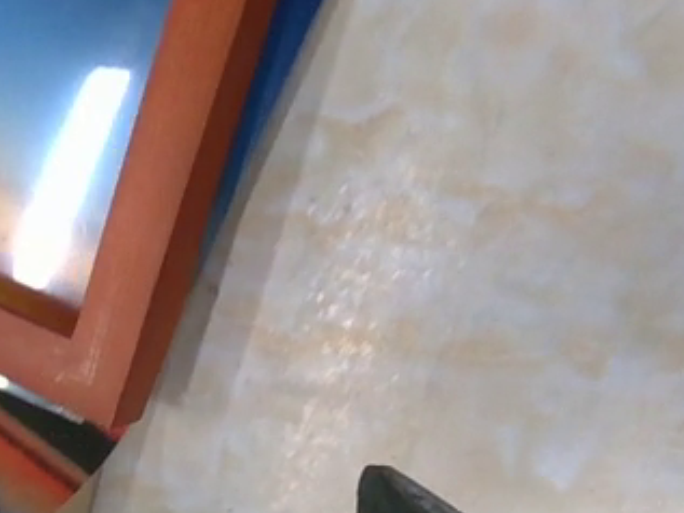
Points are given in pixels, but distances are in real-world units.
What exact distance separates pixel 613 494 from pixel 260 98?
0.456ft

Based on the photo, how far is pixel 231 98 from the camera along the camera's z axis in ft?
0.834

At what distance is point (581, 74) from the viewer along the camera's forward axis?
0.246 meters

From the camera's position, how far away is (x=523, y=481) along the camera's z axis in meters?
0.253

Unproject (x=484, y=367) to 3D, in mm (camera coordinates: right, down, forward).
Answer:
(36, 30, 255)

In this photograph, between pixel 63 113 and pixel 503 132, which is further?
pixel 63 113

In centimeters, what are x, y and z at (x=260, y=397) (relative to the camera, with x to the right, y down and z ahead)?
(-2.5, 4.2, 27.3)

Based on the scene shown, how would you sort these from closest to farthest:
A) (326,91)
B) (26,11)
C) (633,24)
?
(633,24)
(326,91)
(26,11)

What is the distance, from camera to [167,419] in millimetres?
283

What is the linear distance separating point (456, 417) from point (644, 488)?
0.159 ft

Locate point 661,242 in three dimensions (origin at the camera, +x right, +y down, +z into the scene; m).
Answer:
(0.074, -0.002, 0.242)

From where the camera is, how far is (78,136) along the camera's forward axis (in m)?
0.282

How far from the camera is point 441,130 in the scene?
0.256 meters

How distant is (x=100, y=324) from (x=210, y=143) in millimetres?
59

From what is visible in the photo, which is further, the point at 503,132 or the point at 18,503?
the point at 18,503

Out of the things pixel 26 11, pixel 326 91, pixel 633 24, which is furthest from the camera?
pixel 26 11

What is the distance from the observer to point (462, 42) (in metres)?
0.253

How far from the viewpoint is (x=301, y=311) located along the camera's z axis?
0.268 m

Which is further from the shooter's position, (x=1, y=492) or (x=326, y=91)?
(x=1, y=492)

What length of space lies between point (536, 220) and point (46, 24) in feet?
0.508

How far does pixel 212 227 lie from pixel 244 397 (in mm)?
51

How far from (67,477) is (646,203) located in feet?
0.615

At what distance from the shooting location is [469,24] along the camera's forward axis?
0.830 ft
